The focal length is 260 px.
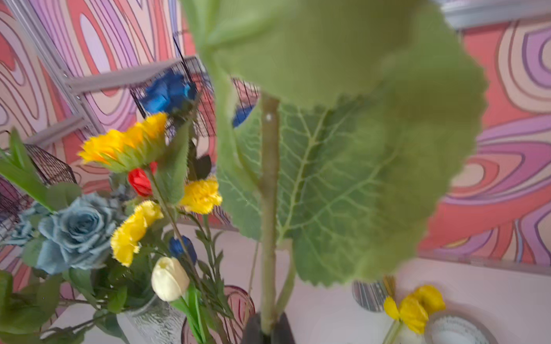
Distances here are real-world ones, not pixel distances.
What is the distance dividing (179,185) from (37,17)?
712mm

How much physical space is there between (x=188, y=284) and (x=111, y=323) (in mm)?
165

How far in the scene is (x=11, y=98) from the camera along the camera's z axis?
62.3cm

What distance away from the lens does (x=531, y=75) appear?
39.2cm

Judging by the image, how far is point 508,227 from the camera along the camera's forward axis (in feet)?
1.697

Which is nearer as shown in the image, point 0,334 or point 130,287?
point 0,334

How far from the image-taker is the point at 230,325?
13.82 inches

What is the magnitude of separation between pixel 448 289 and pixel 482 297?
0.177 feet

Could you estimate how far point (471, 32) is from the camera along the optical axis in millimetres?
392

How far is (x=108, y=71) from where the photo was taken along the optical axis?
68.2 cm

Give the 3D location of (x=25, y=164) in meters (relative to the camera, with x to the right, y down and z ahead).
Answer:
(-0.306, -0.009, 0.315)

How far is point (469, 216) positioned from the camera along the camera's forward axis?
1.759 ft

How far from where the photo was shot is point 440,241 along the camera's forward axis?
586 millimetres

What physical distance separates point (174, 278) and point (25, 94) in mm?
697

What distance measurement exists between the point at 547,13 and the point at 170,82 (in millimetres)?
480

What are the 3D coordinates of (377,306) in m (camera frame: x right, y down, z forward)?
(0.195, 0.242, 0.502)

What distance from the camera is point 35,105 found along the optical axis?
666mm

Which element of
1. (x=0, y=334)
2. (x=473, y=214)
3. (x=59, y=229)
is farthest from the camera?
(x=473, y=214)

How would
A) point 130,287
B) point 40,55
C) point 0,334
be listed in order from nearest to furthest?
point 0,334, point 130,287, point 40,55

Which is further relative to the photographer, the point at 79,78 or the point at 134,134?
the point at 79,78

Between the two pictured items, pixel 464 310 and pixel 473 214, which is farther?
pixel 473 214

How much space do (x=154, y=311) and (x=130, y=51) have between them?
0.550 metres

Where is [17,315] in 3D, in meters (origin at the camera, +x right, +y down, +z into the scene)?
(-0.333, 0.173, 0.327)
